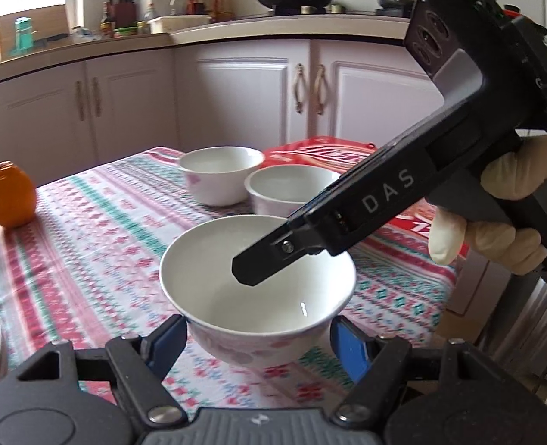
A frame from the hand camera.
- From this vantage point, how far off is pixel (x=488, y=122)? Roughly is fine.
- about 10 cm
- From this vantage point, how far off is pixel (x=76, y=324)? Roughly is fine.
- about 21 cm
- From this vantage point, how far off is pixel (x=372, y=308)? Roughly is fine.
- about 25 cm
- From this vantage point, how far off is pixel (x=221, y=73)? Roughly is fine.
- about 101 cm
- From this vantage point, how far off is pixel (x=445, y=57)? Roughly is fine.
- about 13 cm
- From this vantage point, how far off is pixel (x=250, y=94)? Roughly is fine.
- about 98 cm
